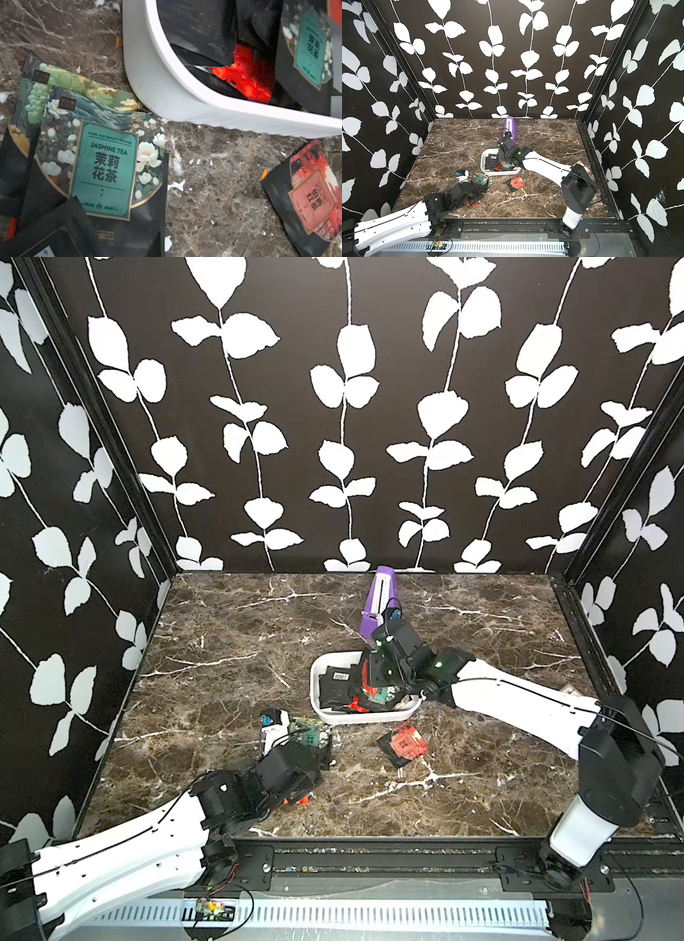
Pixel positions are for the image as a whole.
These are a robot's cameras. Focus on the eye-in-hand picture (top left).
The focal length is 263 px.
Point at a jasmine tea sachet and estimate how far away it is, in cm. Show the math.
Pixel: (105, 171)
Edge pixels: (29, 172), (165, 204)
Apparent size = √((165 − 29)² + (204 − 172)²) = 140 px
Physical size ≈ 8.3 cm
Depth = focal length × physical size / apparent size = 263 × 8.3 / 140 = 15.6 cm
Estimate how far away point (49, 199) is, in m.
0.138
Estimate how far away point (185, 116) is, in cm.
17.3
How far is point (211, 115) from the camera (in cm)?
16.1
